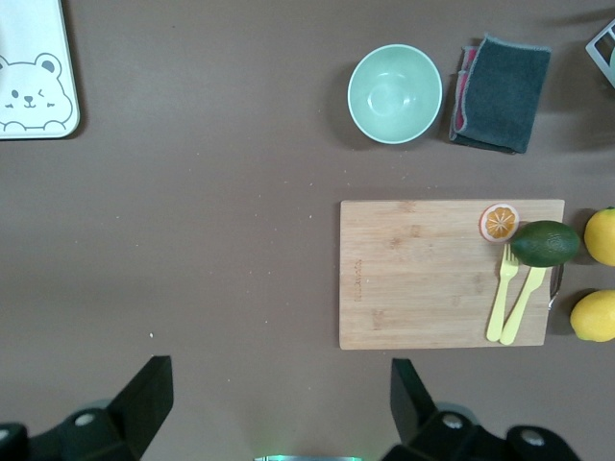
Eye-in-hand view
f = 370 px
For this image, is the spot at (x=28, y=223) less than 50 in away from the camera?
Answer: Yes.
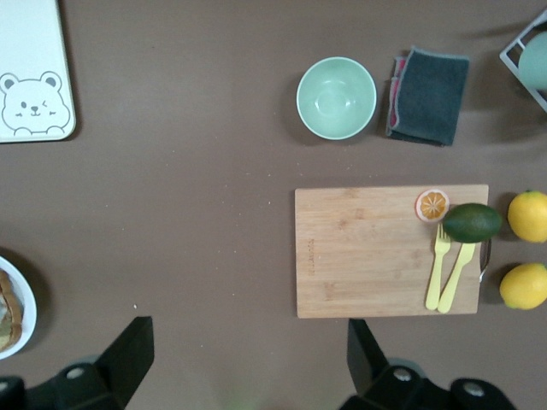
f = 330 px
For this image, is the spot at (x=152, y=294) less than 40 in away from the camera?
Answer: Yes.
